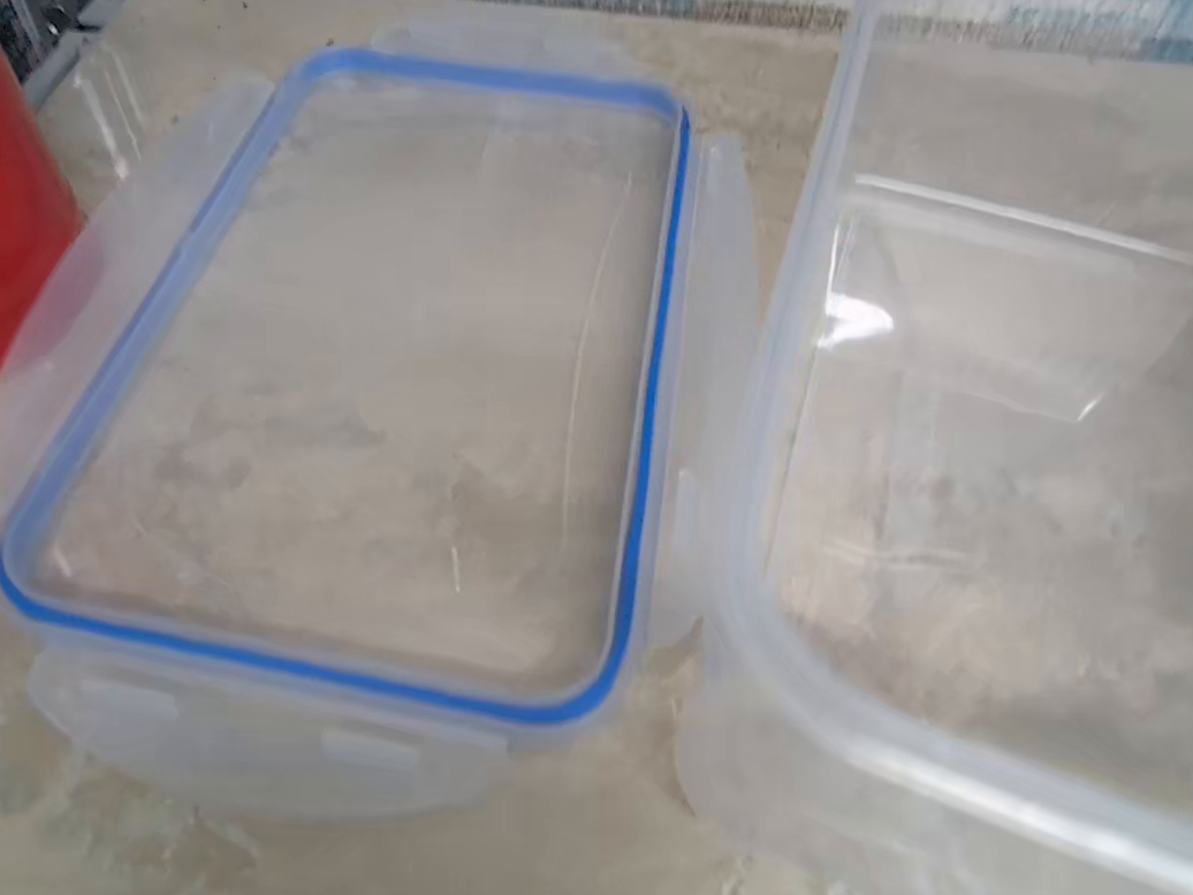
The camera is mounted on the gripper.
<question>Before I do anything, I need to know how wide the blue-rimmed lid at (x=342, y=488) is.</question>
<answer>15.6 centimetres.</answer>
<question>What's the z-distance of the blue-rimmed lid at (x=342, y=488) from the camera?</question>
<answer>20.0 centimetres.</answer>
